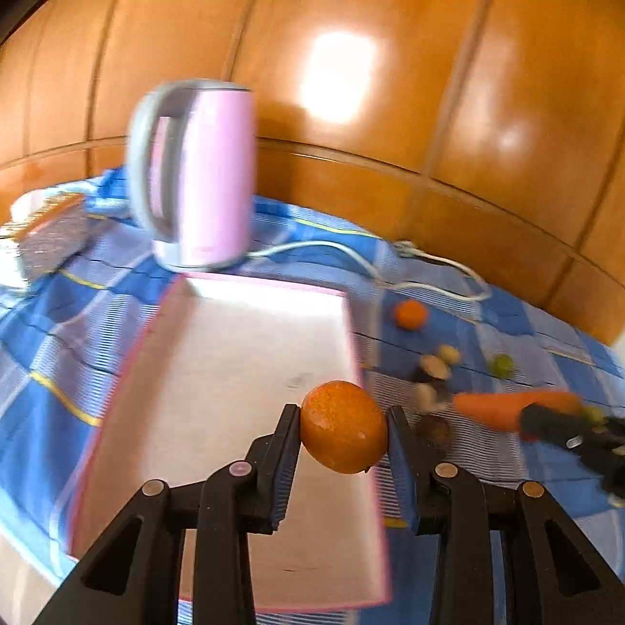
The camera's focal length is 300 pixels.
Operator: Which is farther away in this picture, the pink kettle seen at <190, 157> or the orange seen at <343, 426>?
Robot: The pink kettle.
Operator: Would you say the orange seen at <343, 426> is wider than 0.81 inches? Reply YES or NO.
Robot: YES.
